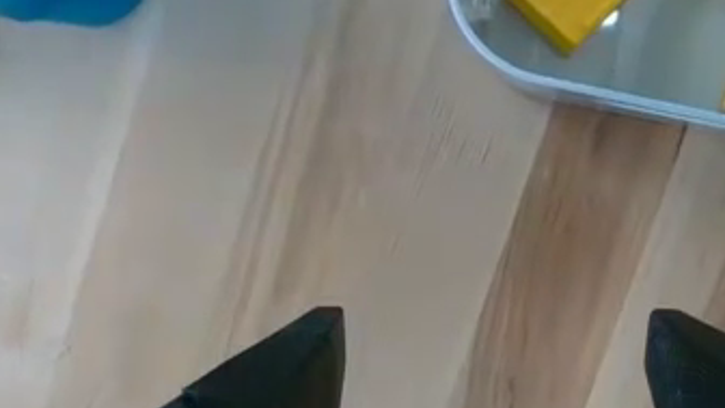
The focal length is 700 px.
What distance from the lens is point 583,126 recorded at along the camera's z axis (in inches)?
8.79

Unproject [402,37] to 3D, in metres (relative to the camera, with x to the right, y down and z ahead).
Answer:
(0.014, -0.055, 0.232)

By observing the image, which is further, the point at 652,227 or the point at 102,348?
the point at 102,348

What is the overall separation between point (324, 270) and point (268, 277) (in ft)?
0.06

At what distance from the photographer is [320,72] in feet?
0.78

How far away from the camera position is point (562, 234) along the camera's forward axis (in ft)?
0.74

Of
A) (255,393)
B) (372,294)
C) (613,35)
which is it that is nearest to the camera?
(255,393)

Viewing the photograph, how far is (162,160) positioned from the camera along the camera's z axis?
0.814 ft

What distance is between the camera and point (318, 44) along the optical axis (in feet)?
0.78

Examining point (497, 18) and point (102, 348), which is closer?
point (497, 18)

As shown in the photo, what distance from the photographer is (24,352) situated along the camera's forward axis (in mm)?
260

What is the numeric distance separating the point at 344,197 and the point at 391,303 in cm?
3.9

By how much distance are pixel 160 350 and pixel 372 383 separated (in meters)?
0.07

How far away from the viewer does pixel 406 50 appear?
0.23 metres

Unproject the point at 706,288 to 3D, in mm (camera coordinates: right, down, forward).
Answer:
(114, 28, 219)

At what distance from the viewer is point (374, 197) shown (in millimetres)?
236

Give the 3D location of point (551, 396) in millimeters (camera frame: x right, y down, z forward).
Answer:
(64, 65, 229)

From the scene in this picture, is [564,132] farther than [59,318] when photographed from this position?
No

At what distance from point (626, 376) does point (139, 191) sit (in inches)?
6.99

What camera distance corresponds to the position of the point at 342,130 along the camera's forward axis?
0.24m

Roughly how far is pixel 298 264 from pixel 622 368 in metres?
0.12

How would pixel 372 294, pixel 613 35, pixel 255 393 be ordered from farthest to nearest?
pixel 372 294 → pixel 613 35 → pixel 255 393

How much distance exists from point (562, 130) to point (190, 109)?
12.5cm
